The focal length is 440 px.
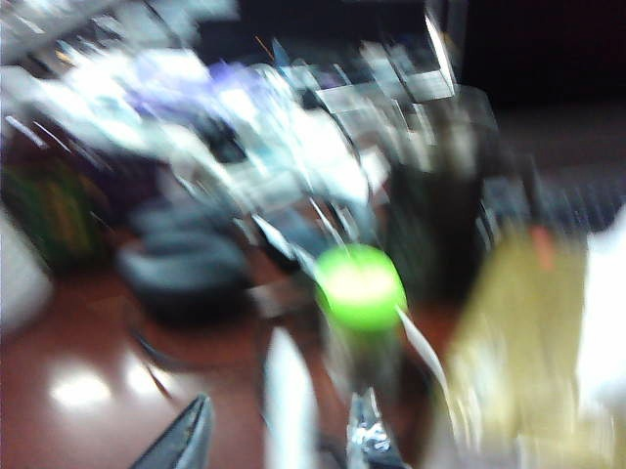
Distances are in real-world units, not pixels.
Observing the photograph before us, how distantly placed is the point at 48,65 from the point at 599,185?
0.642 meters

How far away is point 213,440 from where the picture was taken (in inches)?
10.68

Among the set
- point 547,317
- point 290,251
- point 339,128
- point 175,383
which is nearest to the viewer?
point 547,317

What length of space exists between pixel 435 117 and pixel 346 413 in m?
0.207

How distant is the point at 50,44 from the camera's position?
0.472 meters

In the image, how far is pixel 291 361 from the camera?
32.6 centimetres

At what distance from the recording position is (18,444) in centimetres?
27.1

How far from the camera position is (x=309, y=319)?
0.365 metres

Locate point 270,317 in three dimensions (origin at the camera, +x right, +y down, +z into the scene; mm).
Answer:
(-40, 70, 369)

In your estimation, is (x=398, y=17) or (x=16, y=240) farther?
(x=398, y=17)

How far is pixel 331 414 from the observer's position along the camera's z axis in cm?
28.5

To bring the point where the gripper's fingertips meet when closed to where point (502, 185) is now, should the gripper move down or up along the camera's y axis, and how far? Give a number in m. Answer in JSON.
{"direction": "up", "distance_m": 0.074}

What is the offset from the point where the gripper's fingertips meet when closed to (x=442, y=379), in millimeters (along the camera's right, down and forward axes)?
(63, 27, 101)

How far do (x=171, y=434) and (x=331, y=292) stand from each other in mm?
189

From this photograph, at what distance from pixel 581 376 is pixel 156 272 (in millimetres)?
281

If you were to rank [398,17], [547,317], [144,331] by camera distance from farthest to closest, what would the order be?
1. [398,17]
2. [144,331]
3. [547,317]

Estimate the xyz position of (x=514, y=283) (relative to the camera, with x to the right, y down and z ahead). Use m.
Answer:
(0.108, 0.028, 0.246)

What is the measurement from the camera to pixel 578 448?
164mm

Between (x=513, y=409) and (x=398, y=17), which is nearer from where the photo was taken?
(x=513, y=409)

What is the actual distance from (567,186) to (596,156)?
0.074m

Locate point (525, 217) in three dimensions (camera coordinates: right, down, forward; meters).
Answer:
(0.160, -0.012, 0.344)

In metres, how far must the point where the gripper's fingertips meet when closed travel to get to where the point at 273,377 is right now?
0.228

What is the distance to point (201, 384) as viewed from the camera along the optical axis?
30.9cm

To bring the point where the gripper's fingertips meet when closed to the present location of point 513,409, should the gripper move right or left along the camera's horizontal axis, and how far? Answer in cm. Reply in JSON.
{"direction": "right", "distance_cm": 8.6}

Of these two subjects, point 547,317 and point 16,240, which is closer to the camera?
point 547,317

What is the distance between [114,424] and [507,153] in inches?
14.68

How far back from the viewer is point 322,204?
482mm
